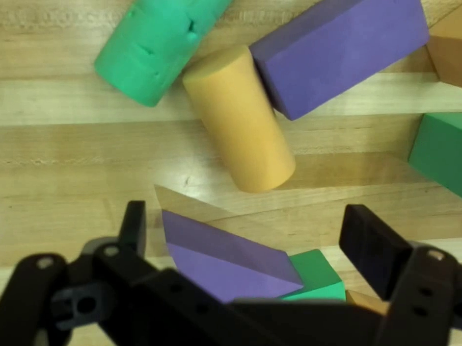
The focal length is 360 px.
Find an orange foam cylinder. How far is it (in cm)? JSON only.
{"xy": [240, 119], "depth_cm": 18.1}
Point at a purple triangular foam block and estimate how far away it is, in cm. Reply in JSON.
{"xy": [226, 261], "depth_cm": 22.8}
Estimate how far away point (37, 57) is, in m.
0.194
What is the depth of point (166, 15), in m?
0.157
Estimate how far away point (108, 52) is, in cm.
16.7
